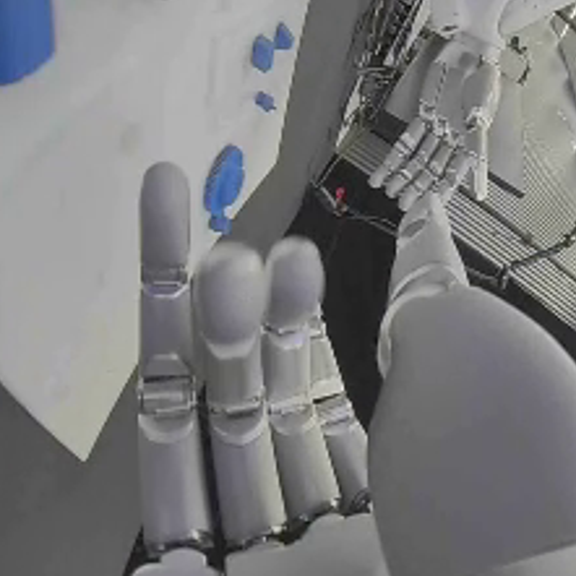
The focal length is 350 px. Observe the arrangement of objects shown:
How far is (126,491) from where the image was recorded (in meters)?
0.458

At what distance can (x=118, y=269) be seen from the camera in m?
0.271

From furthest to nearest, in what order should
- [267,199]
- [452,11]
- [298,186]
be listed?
[298,186], [267,199], [452,11]

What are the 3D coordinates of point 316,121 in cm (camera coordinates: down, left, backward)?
(-27.1, -4.7, -69.5)

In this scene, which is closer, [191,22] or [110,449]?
[191,22]

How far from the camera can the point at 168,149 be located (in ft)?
0.881

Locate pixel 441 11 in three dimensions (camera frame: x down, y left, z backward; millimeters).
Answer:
(-232, -140, -297)

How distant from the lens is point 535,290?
1.302 meters

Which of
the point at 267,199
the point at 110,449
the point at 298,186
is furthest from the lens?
the point at 298,186

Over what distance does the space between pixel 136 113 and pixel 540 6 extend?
1.343ft

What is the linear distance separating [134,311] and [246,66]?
0.203 metres

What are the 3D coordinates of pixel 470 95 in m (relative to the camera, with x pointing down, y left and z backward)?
(-0.176, -0.189, -0.330)

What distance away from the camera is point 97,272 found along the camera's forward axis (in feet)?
0.804

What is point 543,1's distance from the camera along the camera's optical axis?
0.271 meters

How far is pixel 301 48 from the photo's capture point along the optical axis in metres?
0.428

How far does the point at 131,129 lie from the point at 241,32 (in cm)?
11.9

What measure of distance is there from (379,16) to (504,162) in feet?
1.290

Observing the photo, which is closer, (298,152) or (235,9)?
(235,9)

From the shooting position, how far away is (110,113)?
0.195m

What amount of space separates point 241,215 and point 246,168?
77mm

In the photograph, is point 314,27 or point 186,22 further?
point 314,27

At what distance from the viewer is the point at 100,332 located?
0.276m

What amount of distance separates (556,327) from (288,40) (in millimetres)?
1484
